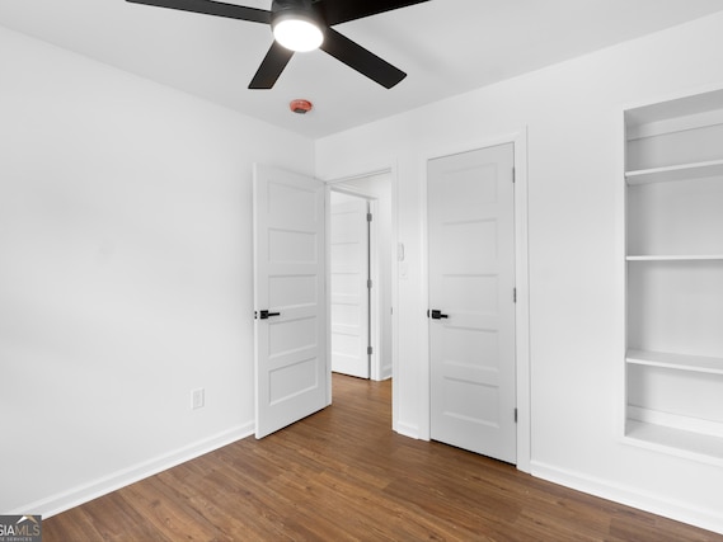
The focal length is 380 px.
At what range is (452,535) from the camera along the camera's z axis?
1.85m

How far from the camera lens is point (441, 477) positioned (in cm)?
236

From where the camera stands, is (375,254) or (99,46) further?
(375,254)

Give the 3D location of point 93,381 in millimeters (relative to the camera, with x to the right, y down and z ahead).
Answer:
(-1577, 650, 2241)

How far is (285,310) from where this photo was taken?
3.16 metres

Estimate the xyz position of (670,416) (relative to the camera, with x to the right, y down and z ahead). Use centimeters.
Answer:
(177, 84, 213)

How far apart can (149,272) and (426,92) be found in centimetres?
226

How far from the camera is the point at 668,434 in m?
2.05

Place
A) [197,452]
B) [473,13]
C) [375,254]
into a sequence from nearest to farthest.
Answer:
1. [473,13]
2. [197,452]
3. [375,254]

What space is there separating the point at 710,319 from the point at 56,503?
3.71 m

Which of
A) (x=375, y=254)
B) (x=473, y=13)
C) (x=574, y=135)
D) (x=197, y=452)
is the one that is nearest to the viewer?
(x=473, y=13)

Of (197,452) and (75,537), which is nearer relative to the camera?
(75,537)

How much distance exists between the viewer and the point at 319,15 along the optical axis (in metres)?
1.41

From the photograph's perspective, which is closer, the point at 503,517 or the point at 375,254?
the point at 503,517

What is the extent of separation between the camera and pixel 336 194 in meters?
4.74

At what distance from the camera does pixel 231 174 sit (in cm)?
296

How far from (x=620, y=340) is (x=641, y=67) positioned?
151 centimetres

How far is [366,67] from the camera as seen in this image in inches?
67.9

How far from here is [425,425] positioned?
2.89 m

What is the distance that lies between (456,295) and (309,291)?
1.35 metres

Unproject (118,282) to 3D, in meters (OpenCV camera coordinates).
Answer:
(-1.50, 0.07, 2.34)

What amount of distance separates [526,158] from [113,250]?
2662mm

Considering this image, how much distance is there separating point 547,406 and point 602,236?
110 cm
